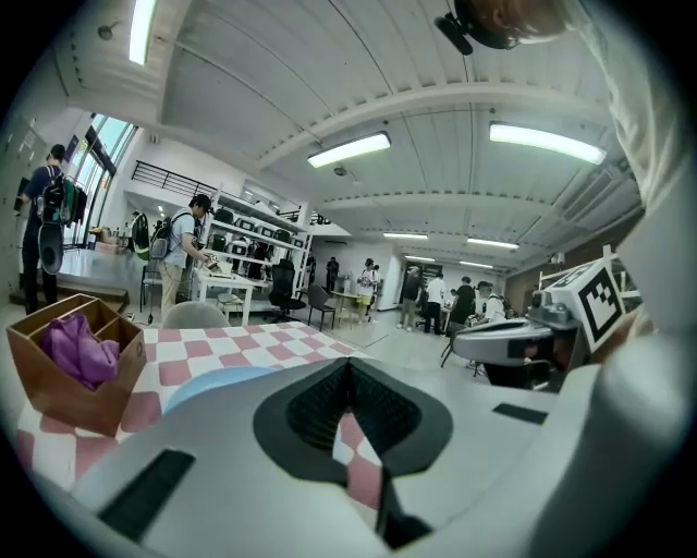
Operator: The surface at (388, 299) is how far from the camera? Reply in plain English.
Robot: The surface at (388, 299) appears at a camera distance of 552.5 centimetres.
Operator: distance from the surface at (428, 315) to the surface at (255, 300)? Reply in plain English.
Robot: A string stretched from the surface at (428, 315) to the surface at (255, 300) would measure 437.7 centimetres.
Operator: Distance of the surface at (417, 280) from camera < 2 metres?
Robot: no
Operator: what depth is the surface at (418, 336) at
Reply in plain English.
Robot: The estimated depth of the surface at (418, 336) from the camera is 386.4 centimetres.
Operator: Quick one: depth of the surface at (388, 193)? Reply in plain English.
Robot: The surface at (388, 193) lies at roughly 314.9 centimetres from the camera.
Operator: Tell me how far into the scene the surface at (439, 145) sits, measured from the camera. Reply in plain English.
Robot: Relative to the camera, the surface at (439, 145) sits at a depth of 158.9 centimetres.
